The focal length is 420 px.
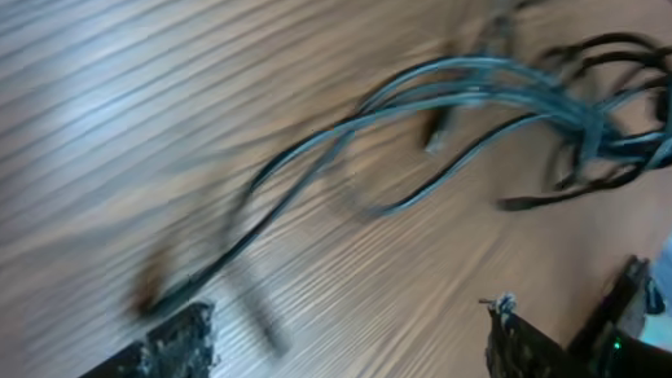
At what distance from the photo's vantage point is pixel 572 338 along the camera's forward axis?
45.3 cm

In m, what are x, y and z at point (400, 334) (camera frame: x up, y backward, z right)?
(-0.100, -0.289, 0.045)

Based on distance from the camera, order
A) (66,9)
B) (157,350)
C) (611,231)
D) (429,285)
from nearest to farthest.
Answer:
(157,350), (66,9), (429,285), (611,231)

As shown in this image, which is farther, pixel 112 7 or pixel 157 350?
pixel 112 7

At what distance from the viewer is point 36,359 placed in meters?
0.169

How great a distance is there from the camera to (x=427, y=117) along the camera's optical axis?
0.273 metres

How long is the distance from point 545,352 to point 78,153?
0.171 m

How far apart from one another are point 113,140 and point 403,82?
162 mm

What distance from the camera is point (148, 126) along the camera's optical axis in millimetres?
179

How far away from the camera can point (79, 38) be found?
0.160 m

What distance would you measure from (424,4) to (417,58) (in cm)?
3.4

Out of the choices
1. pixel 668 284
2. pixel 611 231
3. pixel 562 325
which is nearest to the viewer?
pixel 562 325

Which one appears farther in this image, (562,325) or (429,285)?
(562,325)

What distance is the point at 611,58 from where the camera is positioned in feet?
1.336

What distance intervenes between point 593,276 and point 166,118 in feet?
1.570

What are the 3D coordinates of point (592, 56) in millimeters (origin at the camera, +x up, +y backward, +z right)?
(129, -391, 249)

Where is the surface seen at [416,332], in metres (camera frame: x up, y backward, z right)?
(-0.102, -0.299, 0.057)

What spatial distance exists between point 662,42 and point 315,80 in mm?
506

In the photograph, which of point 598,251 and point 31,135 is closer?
point 31,135

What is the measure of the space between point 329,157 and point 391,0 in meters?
0.099

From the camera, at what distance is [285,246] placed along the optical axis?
0.226 metres

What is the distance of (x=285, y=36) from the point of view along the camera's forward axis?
207mm

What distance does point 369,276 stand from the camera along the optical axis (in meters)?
0.265
